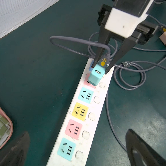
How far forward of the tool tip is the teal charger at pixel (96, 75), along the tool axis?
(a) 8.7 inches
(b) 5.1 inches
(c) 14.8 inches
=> (b)
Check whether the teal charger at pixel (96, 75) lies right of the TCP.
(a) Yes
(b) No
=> (a)
